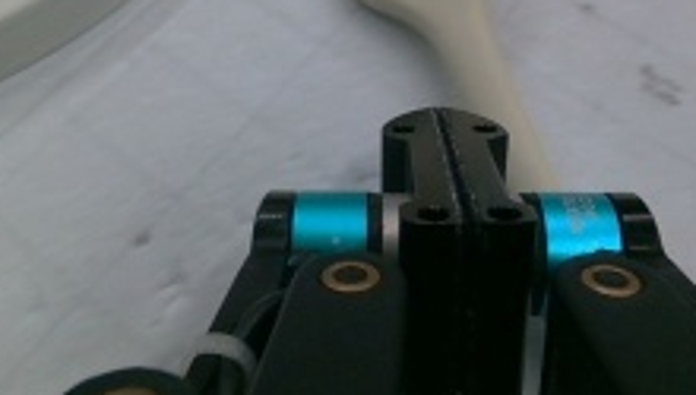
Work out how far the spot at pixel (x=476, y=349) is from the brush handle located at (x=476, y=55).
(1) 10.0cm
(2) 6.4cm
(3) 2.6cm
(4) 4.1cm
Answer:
(2)
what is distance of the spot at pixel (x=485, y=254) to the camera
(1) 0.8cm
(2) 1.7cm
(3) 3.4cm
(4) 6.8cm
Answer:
(4)
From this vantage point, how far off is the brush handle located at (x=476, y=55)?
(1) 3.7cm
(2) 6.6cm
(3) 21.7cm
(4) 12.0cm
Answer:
(4)
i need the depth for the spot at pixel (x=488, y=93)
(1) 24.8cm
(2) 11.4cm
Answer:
(2)
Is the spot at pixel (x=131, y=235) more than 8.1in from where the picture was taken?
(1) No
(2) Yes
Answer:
(1)
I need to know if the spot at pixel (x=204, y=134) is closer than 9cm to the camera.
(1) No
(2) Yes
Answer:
(1)
